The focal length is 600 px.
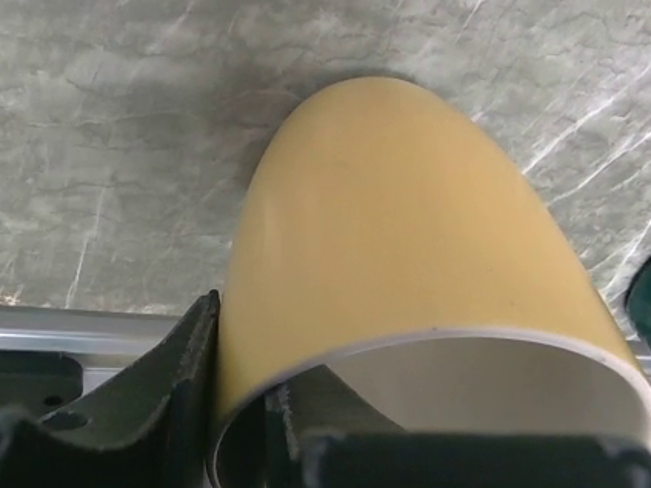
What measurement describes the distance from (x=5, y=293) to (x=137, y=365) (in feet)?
0.38

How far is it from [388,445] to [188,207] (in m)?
0.16

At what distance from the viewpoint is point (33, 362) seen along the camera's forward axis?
0.679 ft

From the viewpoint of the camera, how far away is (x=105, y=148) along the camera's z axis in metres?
0.17

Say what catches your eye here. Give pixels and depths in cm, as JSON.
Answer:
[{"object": "yellow cup", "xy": [394, 236], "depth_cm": 10.1}]

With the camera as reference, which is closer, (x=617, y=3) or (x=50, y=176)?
(x=50, y=176)

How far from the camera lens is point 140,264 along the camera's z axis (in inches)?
7.77

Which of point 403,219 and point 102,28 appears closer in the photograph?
point 403,219

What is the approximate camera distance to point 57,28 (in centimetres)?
14.0

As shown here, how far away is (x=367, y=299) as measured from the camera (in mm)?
92

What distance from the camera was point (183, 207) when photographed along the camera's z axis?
18.7cm

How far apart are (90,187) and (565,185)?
0.17 metres

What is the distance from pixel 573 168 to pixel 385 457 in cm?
22.1

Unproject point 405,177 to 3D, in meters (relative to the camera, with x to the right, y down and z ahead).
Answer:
(0.015, -0.012, 0.115)

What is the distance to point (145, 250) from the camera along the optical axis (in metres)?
0.19

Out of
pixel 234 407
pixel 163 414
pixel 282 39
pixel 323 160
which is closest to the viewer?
pixel 163 414

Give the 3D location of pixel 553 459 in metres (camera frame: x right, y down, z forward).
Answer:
(0.012, 0.012, 0.034)

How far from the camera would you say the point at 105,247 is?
0.19m
